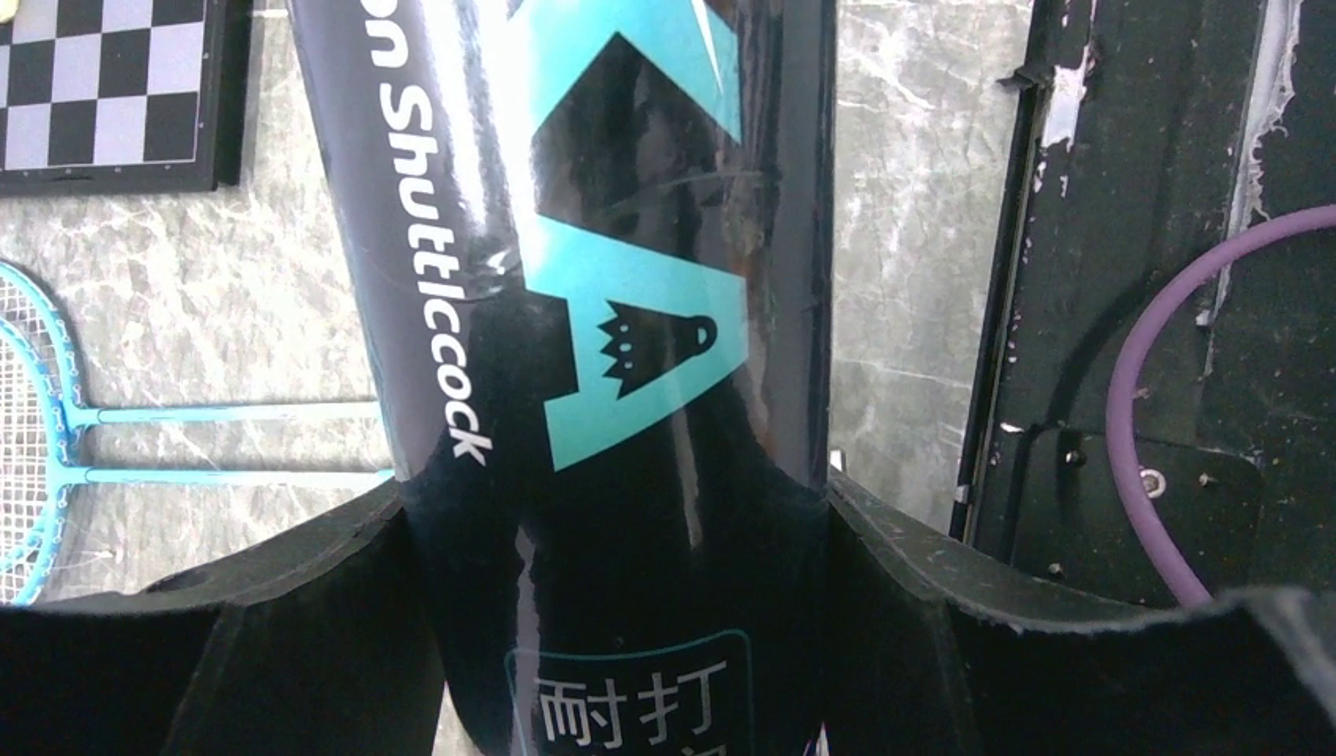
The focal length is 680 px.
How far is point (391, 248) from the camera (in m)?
0.07
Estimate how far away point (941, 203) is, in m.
0.26
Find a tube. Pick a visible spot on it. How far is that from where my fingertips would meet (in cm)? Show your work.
Where the fingertips would meet: pixel (638, 462), depth ≈ 14.9 cm
Tube: pixel (577, 145), depth ≈ 6.4 cm
Ahead = object depth - fingertip depth = 6.4 - 14.9 = -8.5 cm
Right of the fingertips ≈ -0.2 cm
Down from the fingertips ≈ -4.0 cm
Distance = sqrt(ahead^2 + right^2 + down^2) = sqrt((-8.5)^2 + (-0.2)^2 + (-4.0)^2) = 9.4 cm
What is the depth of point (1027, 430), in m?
0.25
